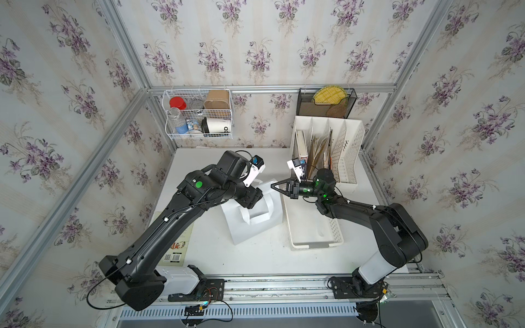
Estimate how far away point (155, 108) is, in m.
1.013
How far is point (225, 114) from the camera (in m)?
0.956
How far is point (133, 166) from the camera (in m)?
0.890
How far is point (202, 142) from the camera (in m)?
1.241
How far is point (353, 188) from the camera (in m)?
0.981
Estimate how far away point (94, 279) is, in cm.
68.1
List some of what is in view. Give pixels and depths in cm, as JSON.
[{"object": "brown cardboard box", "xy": [215, 99], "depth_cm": 88.8}, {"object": "clear plastic water bottle", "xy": [178, 122], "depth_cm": 93.2}, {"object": "purple white spine book", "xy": [301, 141], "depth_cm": 90.8}, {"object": "white plastic file organizer", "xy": [336, 143], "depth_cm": 107.9}, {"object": "red lidded jar", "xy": [176, 101], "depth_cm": 93.2}, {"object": "white black paper cup", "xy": [209, 125], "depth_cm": 92.8}]
